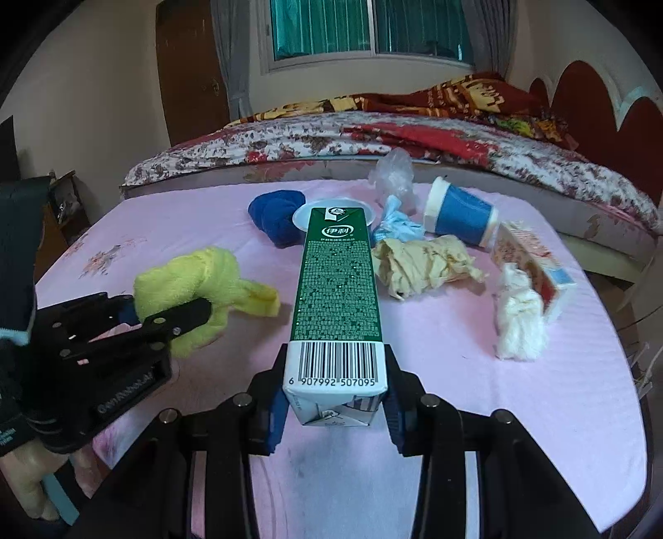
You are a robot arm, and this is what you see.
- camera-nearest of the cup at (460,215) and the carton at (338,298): the carton
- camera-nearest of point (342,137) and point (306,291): point (306,291)
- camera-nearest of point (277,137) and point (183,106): point (277,137)
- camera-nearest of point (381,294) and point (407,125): point (381,294)
